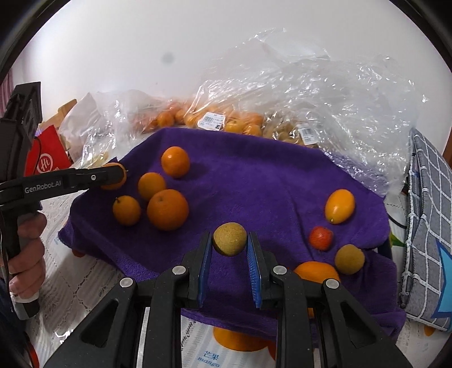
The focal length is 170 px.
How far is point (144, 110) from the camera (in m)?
0.311
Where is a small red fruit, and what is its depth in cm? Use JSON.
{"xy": [321, 238], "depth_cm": 13.2}
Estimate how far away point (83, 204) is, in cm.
15.2
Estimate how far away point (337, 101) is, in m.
0.200
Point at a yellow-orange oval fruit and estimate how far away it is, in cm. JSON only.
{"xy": [339, 206], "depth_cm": 14.9}
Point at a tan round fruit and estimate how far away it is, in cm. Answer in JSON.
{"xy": [229, 238], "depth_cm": 10.8}
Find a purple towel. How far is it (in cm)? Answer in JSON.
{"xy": [254, 181], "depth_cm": 21.1}
